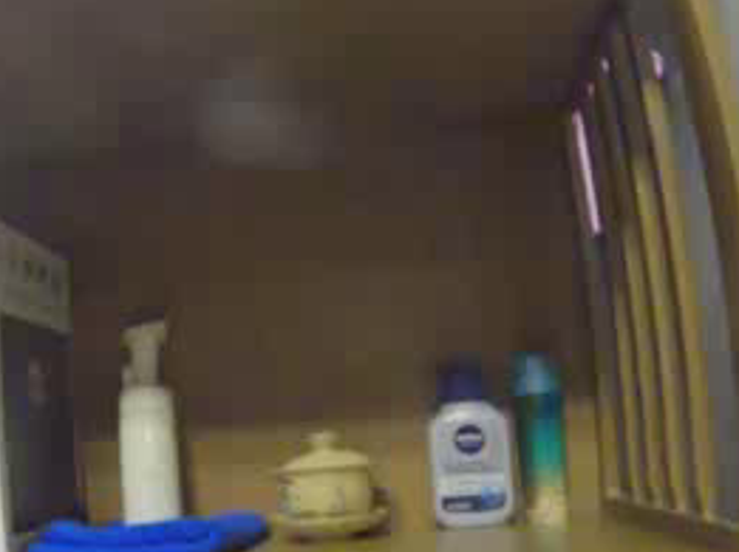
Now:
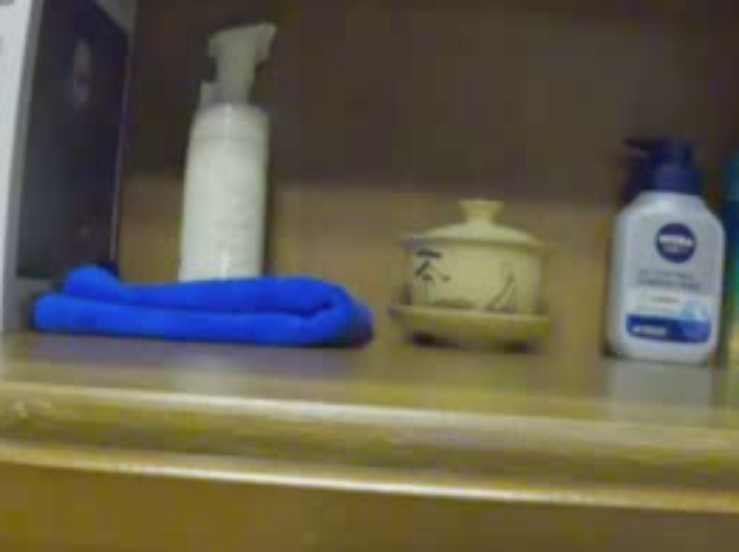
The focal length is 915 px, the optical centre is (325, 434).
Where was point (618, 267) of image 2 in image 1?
[431, 462]
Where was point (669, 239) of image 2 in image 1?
[464, 437]
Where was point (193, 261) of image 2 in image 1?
[133, 501]
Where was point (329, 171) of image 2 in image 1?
[221, 417]
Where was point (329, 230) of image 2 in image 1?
[227, 460]
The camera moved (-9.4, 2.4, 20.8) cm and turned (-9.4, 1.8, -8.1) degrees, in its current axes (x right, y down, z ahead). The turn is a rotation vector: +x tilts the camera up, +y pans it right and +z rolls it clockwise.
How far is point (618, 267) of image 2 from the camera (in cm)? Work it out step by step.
Same point in image 1: (431, 462)
Lens distortion: too large to triangulate
Estimated depth ≈ 46.9 cm
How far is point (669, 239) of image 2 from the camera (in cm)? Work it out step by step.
Same point in image 1: (464, 437)
Lens distortion: too large to triangulate
Estimated depth ≈ 45.4 cm
